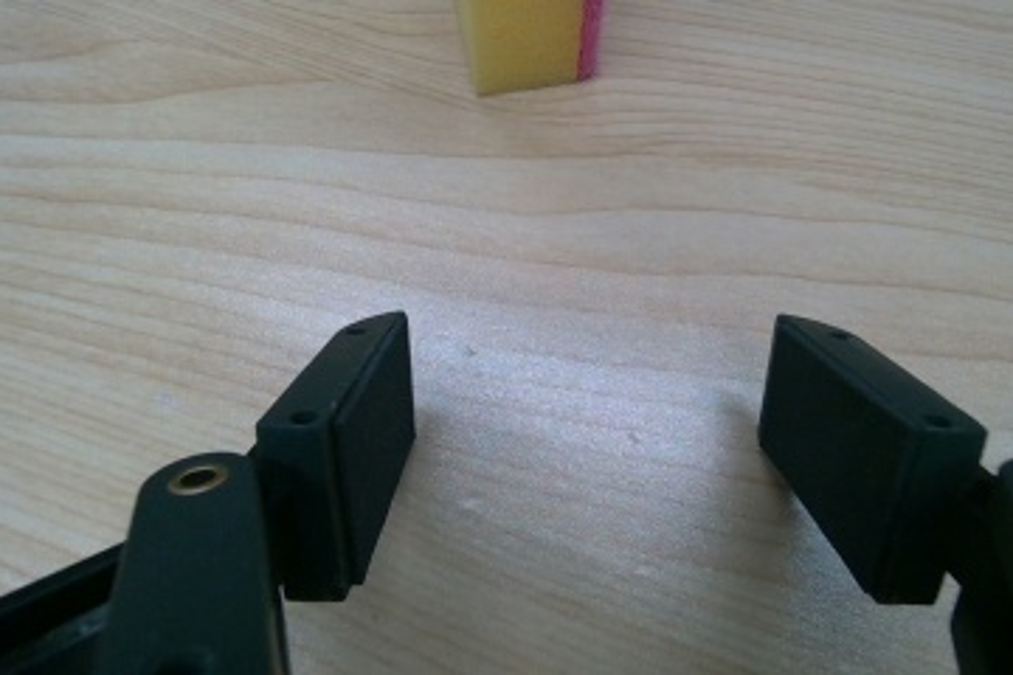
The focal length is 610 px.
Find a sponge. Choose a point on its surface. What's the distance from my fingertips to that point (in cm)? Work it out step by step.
Where the fingertips would meet: at (587, 384), depth ≈ 11.2 cm
Sponge: at (530, 35), depth ≈ 13.6 cm
Forward = object depth - fingertip depth = 13.6 - 11.2 = 2.4 cm
Right of the fingertips ≈ -1.1 cm
Down from the fingertips ≈ -7.6 cm
Distance = √(forward² + right² + down²) = √(2.4² + (-1.1)² + (-7.6)²) = 8.0 cm
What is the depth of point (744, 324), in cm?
11.9
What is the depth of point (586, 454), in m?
0.11
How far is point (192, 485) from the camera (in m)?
0.07
